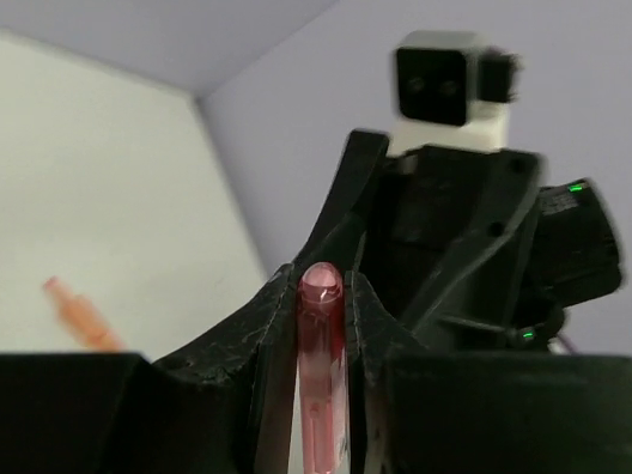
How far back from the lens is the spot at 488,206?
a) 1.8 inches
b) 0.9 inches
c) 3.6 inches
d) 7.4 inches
d
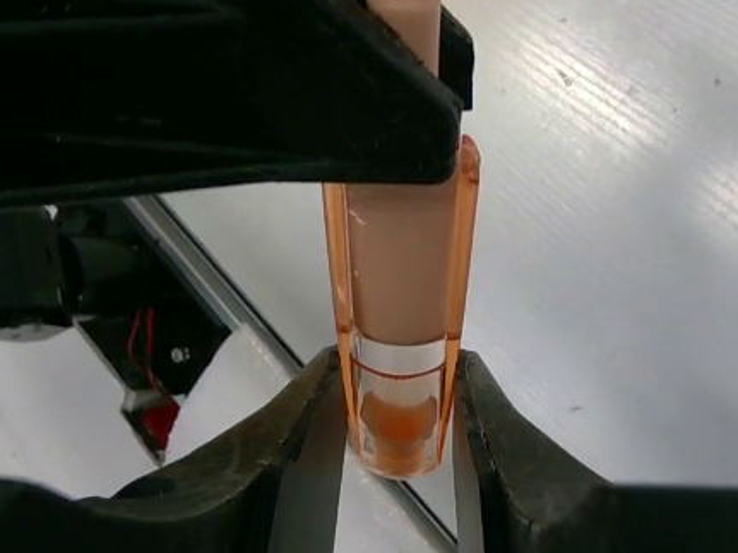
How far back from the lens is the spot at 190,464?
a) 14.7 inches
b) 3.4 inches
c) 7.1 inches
b
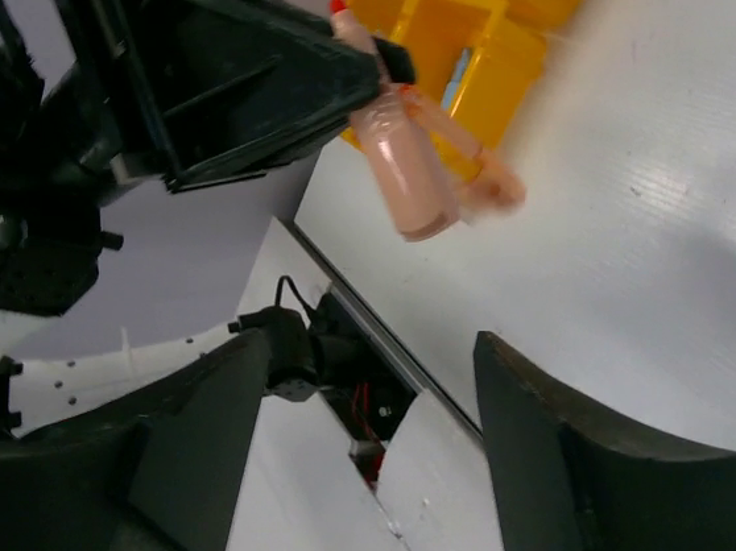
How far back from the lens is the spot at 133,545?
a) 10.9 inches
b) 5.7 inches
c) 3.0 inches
c
